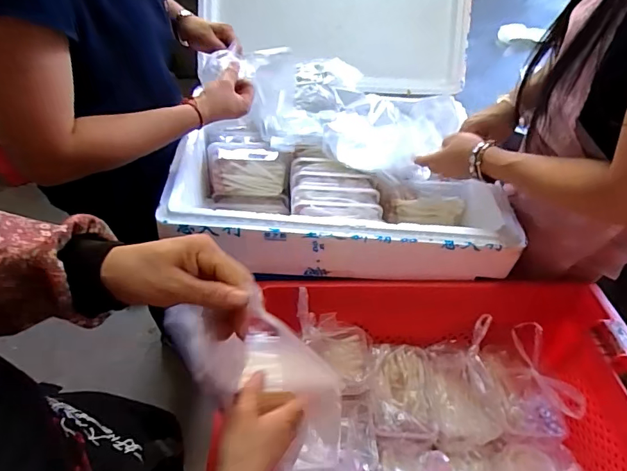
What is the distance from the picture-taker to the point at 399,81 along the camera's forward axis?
102.1cm

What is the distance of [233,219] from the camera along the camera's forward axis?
697mm

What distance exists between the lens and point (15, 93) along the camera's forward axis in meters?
0.52

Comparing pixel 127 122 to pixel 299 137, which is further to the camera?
pixel 299 137

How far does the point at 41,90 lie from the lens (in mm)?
521

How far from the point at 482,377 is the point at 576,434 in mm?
167

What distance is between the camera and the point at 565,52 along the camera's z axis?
0.57 m

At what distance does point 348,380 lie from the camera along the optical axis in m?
0.75

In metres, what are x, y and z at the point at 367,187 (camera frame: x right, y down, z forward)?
(0.103, -0.091, 0.868)

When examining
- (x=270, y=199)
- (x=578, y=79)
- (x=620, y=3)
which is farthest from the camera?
(x=270, y=199)

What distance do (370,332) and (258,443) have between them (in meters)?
0.45

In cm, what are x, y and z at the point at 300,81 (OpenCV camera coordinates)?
(-2.6, -32.2, 94.9)

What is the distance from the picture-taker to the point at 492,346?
855mm

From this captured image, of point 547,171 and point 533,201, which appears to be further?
point 533,201

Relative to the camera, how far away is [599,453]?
686mm

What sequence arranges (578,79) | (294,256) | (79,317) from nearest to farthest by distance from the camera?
(79,317) < (578,79) < (294,256)

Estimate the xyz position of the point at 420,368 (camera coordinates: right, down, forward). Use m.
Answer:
(0.194, 0.240, 0.817)

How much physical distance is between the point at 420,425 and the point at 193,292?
1.807 feet

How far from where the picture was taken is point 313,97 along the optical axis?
0.97 metres

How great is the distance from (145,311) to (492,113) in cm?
123.4

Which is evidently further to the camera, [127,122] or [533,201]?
[533,201]

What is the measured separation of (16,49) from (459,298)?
71.2 centimetres

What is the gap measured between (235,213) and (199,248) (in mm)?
356
